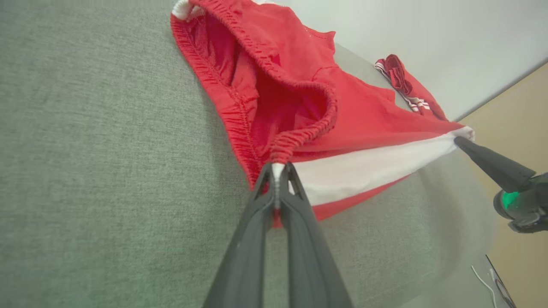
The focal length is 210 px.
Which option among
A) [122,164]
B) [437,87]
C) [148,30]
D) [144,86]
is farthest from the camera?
[437,87]

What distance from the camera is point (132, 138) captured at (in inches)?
4.79

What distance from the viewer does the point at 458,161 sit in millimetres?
426

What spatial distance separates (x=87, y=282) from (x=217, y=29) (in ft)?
0.66

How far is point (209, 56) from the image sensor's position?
0.578 ft

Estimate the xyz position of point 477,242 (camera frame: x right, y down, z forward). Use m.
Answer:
(0.343, 0.137, 0.334)

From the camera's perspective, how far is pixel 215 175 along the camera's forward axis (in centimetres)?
14.0

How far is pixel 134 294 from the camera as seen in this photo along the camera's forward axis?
0.10 m

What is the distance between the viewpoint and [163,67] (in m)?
0.15

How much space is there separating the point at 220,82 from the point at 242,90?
20 mm

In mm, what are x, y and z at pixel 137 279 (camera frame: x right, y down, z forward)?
(-70, 59, 101)

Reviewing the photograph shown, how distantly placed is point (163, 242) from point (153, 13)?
0.19 m

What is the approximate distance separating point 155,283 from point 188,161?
0.07 m

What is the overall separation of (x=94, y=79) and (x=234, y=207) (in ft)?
0.39

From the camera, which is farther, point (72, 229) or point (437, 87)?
point (437, 87)

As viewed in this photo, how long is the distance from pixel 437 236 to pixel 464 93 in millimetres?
1169

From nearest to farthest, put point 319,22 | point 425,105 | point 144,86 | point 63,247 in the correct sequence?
point 63,247
point 144,86
point 425,105
point 319,22

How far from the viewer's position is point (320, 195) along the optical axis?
0.447 ft

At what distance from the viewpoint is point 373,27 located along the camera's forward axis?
0.64 meters

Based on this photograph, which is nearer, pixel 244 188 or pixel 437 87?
pixel 244 188

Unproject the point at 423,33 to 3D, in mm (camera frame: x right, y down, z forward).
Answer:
(510, -448, 690)

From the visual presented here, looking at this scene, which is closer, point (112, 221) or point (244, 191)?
point (112, 221)

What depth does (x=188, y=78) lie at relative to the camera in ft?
0.52
